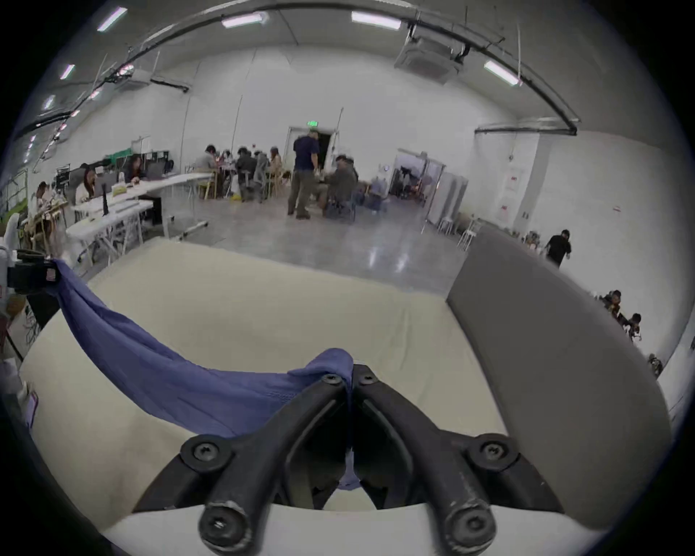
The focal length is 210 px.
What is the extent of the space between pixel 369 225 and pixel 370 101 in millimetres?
4291

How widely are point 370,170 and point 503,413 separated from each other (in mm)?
6678

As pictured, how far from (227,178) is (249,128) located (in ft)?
8.926

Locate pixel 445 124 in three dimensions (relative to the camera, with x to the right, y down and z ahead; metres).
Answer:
(3.187, -4.980, 4.952)

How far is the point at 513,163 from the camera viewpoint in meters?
5.010

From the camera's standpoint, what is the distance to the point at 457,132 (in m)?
5.042

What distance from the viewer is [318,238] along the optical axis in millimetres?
2980

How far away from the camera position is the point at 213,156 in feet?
10.863

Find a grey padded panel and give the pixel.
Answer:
(545, 376)

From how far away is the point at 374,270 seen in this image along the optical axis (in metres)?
2.520

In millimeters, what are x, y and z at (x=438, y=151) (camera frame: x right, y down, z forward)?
(2966, -4119, 5467)

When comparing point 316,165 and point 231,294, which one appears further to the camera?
point 316,165

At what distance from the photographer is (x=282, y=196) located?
4.981 m

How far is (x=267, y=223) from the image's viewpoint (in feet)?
9.933

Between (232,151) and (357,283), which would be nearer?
(357,283)

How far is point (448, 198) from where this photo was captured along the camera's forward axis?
5.365m

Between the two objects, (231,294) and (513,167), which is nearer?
(231,294)

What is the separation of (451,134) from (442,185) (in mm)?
1919
